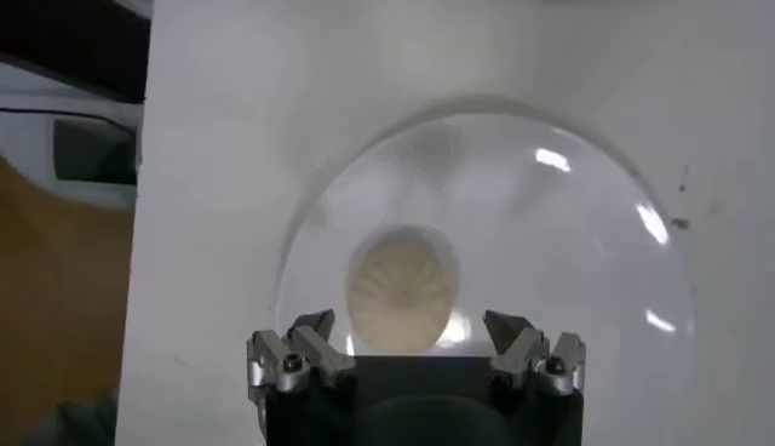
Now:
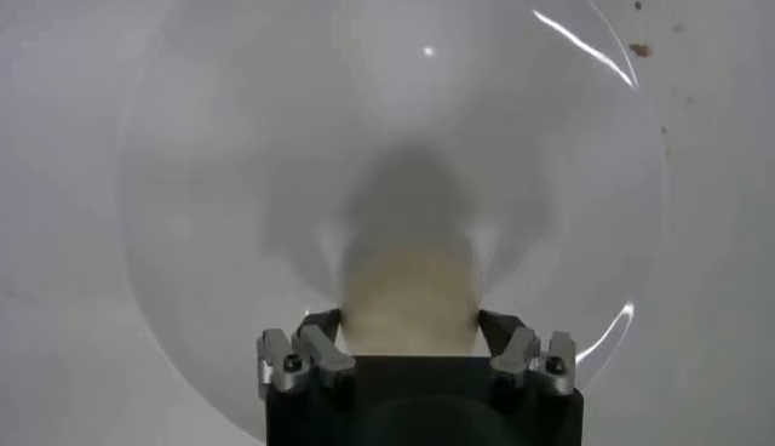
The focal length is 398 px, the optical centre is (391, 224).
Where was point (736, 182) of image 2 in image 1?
[752, 336]
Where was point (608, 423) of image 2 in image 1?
out of view
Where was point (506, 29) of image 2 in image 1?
[578, 205]
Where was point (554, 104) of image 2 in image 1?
[608, 264]
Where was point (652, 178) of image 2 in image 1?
[681, 332]
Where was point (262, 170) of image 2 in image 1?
[379, 291]
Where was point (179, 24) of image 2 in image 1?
[338, 184]
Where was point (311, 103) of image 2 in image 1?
[422, 244]
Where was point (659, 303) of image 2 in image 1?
[678, 428]
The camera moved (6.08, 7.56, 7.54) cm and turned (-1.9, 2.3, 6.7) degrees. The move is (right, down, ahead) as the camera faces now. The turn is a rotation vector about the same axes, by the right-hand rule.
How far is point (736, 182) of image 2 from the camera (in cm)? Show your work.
Same point in image 1: (752, 336)
Lens distortion: small
Corrected for the turn = (752, 336) rotated by (1.9, -2.3, -6.7) degrees = (731, 278)
Shift in y = 278 − 182 = 96 px
Pixels from centre = 278 − 224 = 54 px
Depth = (focal length × move down − pixels from centre × move ahead) ÷ shift = (398 × 7.56 − 54 × 7.54) ÷ 96 = (3008.88 − 407.16) ÷ 96 = 2601.72 ÷ 96 = 27.1 cm
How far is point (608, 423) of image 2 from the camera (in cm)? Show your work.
Same point in image 1: out of view, so can't triangulate
Estimated depth ≈ 25.9 cm
